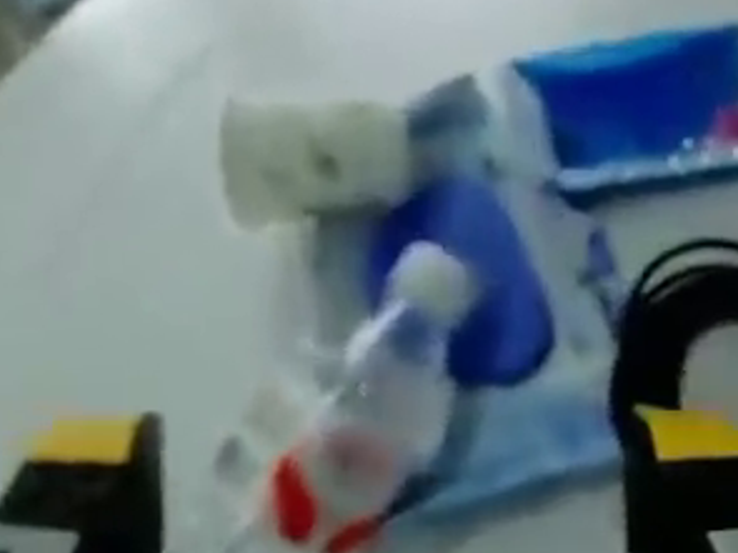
Tell me how far it is between the blue lid located at (469,281) and the light blue cloth located at (534,449). Answer: approx. 2.7 inches
Depth reading at the blue lid? Answer: approx. 8.0 inches
Does the tipped paper cup stretch wider than 3.7 inches? Answer: no
From this vantage point, how far off is the blue packet? Answer: approx. 9.6 inches
Can you tell me which is farther away, the tipped paper cup or the white table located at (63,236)? Answer: the white table
